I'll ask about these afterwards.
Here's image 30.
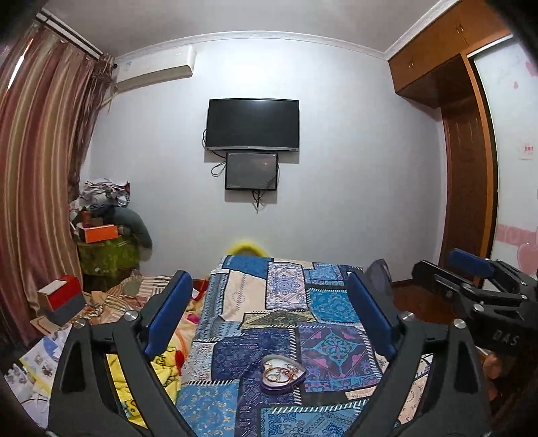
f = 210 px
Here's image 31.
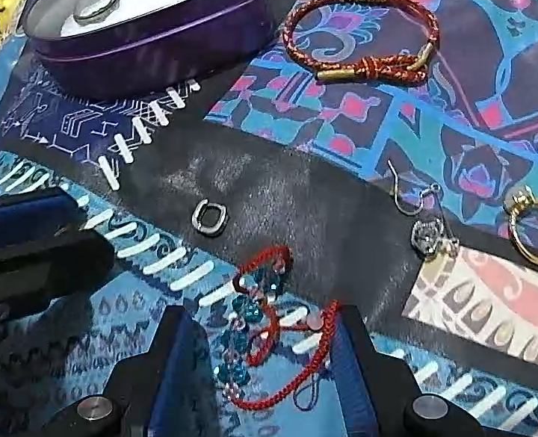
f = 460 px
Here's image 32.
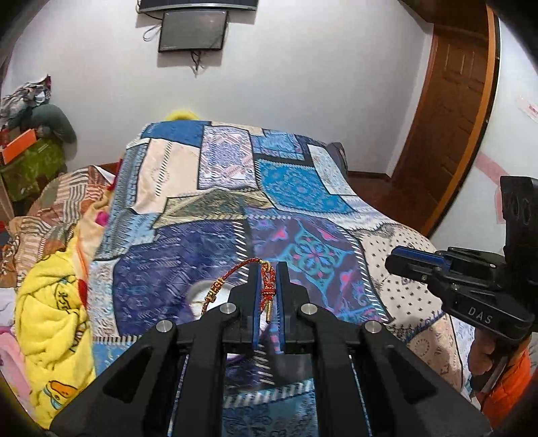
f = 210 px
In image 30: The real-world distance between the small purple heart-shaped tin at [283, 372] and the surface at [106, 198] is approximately 5.5 ft.
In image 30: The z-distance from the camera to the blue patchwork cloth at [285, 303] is 2.5 ft.
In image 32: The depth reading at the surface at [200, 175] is 1.8 ft.
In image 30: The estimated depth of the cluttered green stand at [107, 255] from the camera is 3.8 ft.
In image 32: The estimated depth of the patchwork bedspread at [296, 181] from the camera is 2.1 ft.
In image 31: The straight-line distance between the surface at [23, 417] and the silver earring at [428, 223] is 0.4 ft.
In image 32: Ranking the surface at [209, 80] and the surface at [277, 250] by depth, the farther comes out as the surface at [209, 80].
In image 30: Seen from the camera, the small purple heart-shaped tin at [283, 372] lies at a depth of 1.1 ft.
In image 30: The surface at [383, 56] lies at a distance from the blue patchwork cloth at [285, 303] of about 8.2 ft.
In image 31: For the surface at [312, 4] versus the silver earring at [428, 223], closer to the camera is the silver earring at [428, 223].
